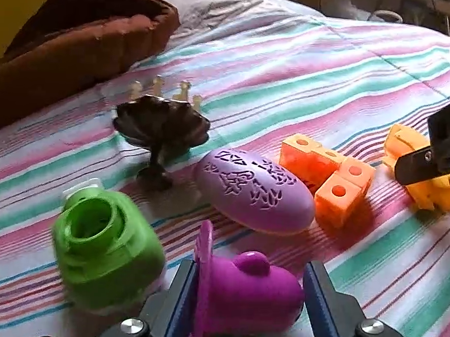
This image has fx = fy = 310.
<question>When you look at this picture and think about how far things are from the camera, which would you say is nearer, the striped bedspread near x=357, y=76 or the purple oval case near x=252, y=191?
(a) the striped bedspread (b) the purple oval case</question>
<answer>b</answer>
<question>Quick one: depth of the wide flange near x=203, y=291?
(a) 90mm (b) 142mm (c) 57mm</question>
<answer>a</answer>
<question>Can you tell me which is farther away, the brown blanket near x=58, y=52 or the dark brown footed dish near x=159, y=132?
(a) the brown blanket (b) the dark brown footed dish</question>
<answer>a</answer>
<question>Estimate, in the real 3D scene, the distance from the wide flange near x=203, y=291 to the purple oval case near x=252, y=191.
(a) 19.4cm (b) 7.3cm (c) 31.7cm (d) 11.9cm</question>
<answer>b</answer>
